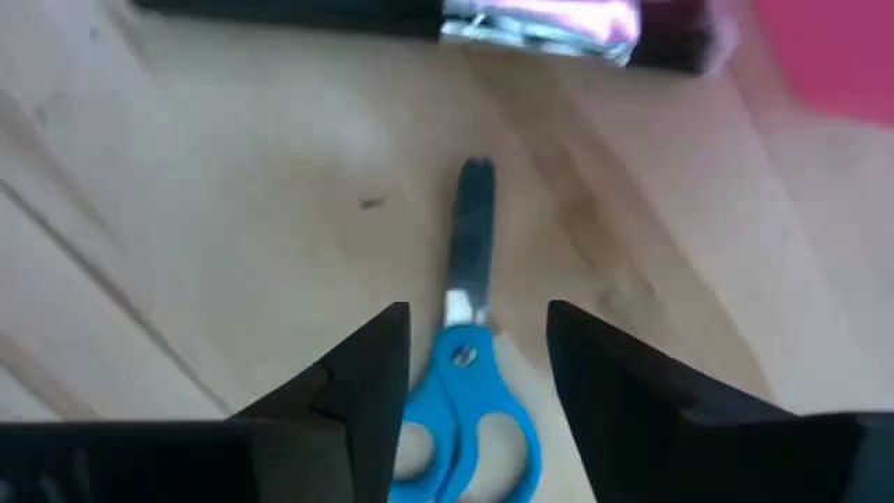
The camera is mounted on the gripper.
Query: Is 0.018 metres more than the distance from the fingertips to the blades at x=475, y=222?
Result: no
